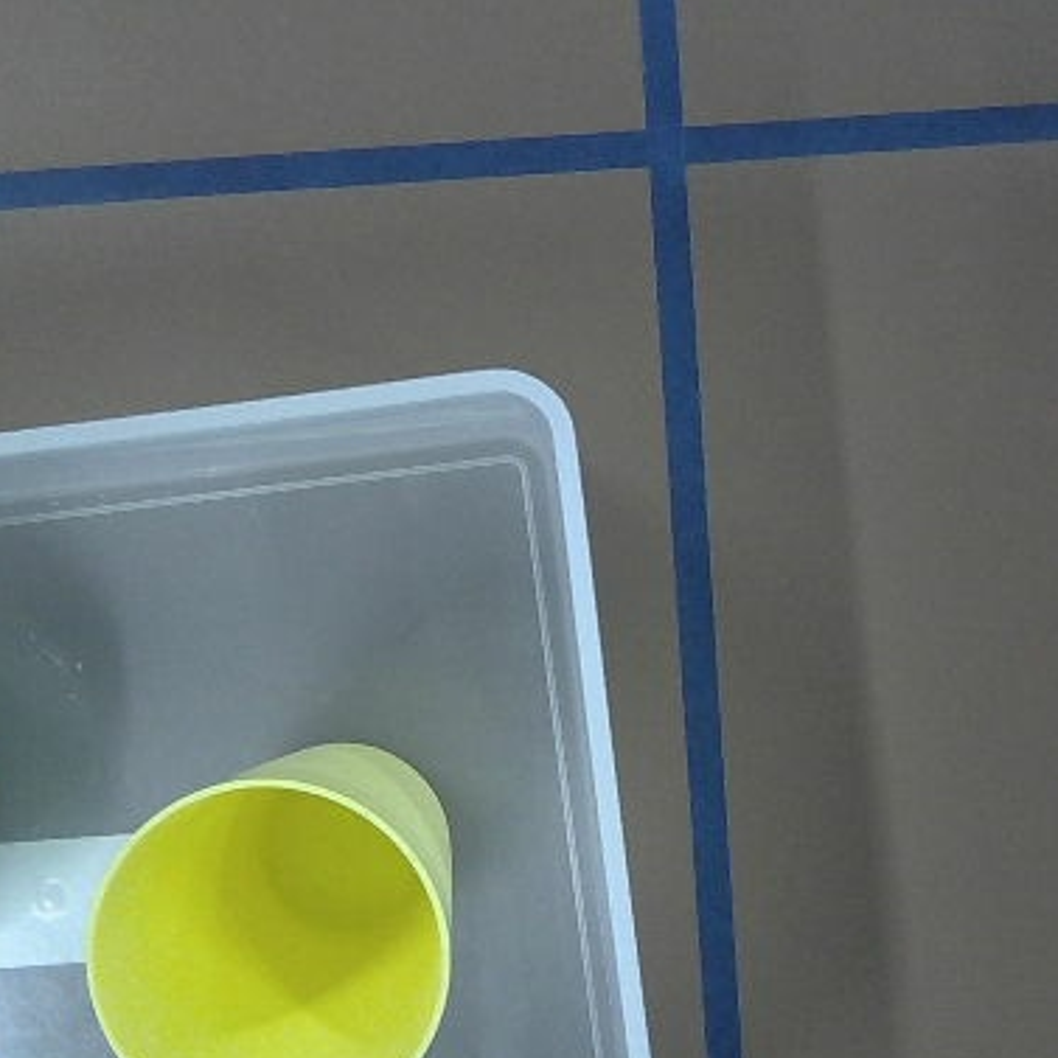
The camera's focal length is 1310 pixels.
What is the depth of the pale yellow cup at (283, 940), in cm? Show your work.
True span ≈ 8.5 cm
Edge pixels: (91, 940), (447, 940)
Apparent span = 447 - 91 = 356 px
Depth = focal length · true span / apparent span = 1310 · 8.5 / 356 = 31.3 cm
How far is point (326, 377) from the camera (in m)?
0.352
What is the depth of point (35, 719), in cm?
35.6
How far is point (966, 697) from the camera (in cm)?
35.7
